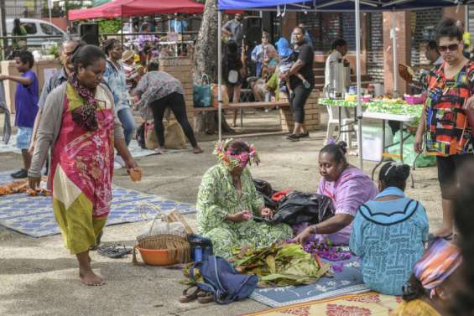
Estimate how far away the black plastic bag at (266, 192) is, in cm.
734.8
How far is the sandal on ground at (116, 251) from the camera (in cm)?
681.2
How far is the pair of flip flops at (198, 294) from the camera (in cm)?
555.9
